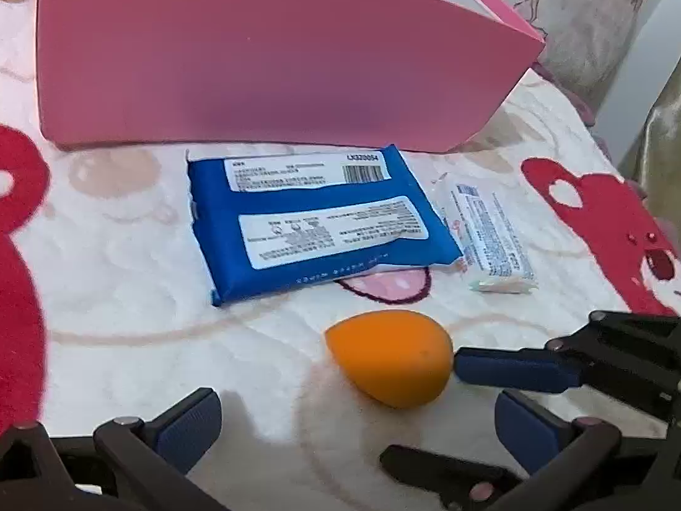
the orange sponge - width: 4.9 cm
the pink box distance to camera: 17.0 cm
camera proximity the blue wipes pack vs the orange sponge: the orange sponge
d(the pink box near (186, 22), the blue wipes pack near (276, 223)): 10.4 cm
